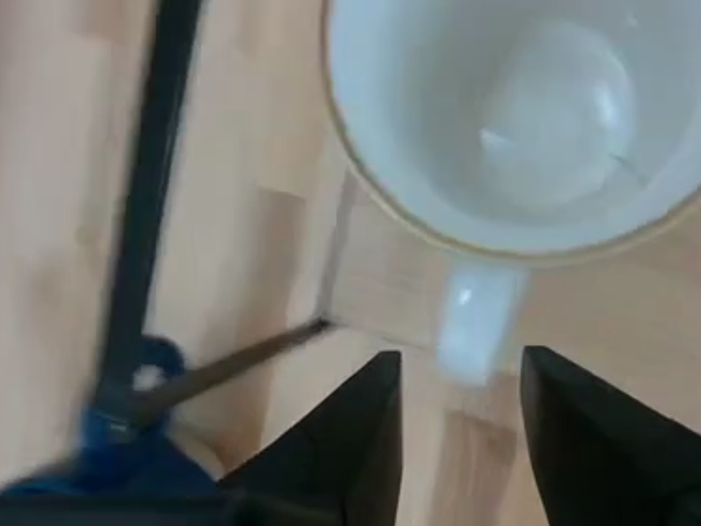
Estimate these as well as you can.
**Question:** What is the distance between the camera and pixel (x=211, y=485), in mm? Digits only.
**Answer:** 310

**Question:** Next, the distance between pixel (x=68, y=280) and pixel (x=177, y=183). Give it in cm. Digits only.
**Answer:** 9

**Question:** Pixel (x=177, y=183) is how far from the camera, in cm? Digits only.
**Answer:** 34

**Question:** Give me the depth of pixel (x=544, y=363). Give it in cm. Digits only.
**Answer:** 10

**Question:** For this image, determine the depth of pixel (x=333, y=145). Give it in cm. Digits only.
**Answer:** 31

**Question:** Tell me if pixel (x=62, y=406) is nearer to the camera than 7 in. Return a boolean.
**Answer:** false

